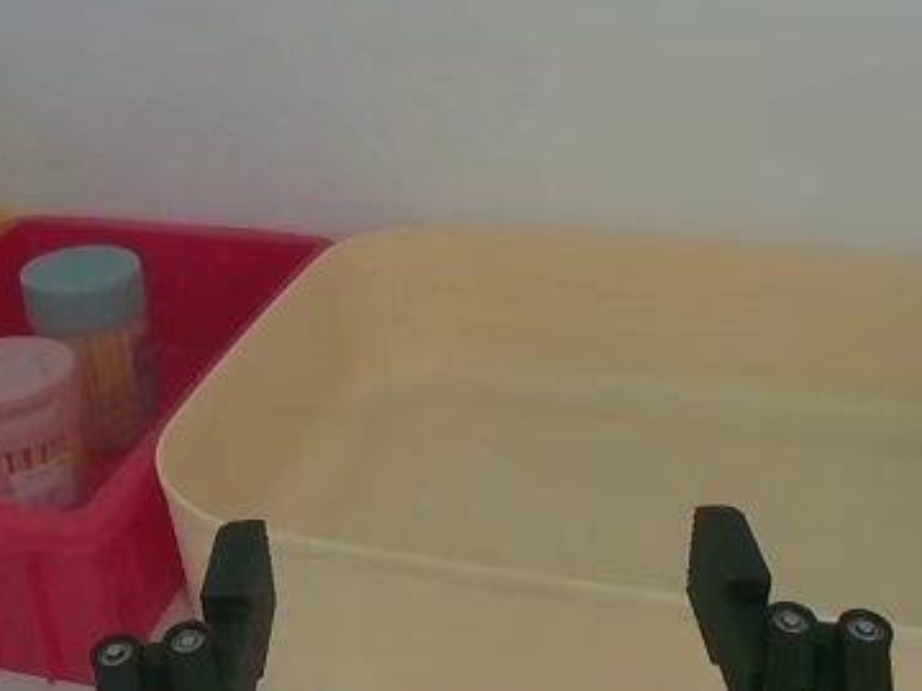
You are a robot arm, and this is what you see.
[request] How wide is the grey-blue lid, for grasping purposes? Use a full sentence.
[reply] The physical width of the grey-blue lid comes out to 4.8 cm.
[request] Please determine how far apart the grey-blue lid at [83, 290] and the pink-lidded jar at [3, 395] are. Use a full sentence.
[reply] Measured in 3D, the distance from the grey-blue lid at [83, 290] to the pink-lidded jar at [3, 395] is 8.5 cm.
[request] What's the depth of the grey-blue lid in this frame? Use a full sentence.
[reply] Seen from the camera, the grey-blue lid lies at a depth of 41.0 cm.
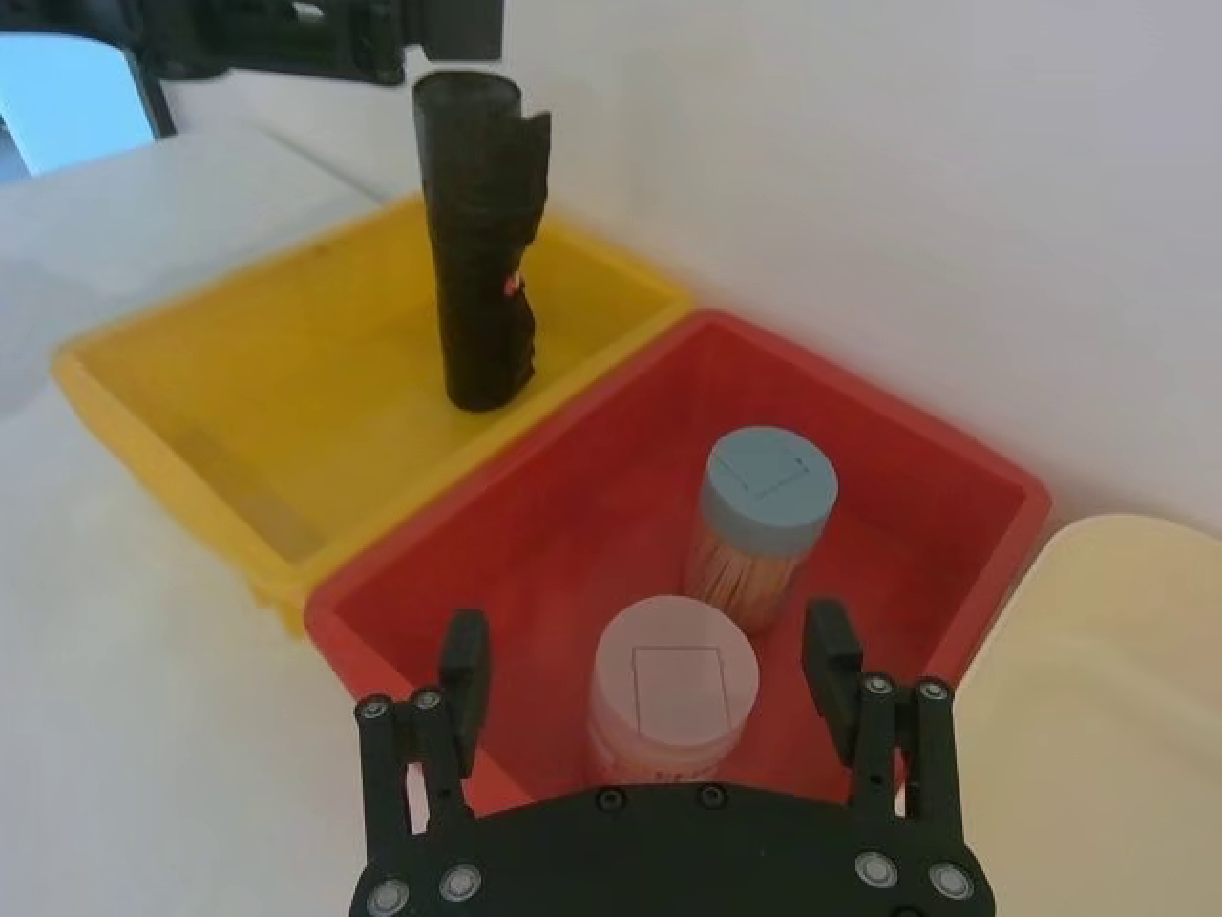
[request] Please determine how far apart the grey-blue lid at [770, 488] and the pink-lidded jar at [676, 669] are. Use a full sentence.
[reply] Measured in 3D, the distance from the grey-blue lid at [770, 488] to the pink-lidded jar at [676, 669] is 8.5 cm.
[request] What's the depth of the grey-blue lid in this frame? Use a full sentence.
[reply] Seen from the camera, the grey-blue lid lies at a depth of 28.5 cm.
